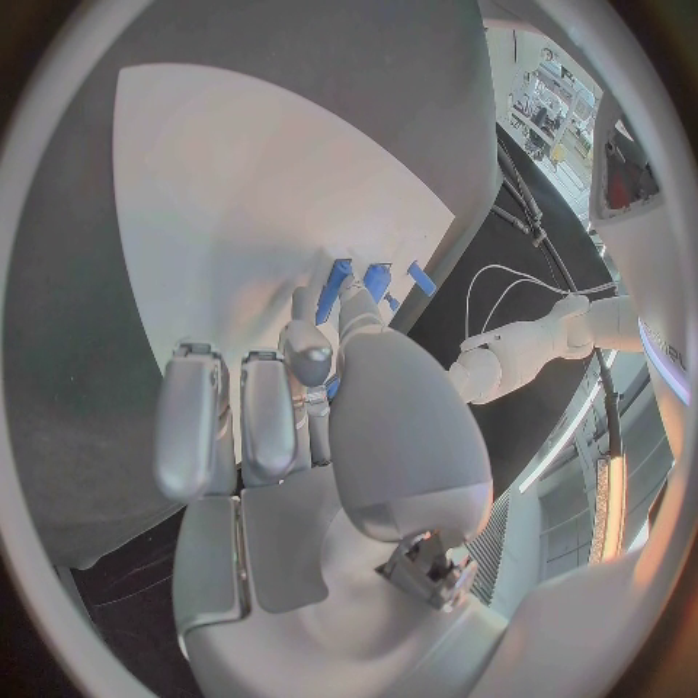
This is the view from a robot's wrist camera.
Point (493,223) lies at roughly 51.6 centimeters from the camera.
Point (393,211) lies at roughly 15.2 centimeters from the camera.
Point (275,160) lies at roughly 6.7 centimeters from the camera.
Point (496,362) lies at roughly 28.9 centimeters from the camera.
Point (210,210) lies at roughly 6.1 centimeters from the camera.
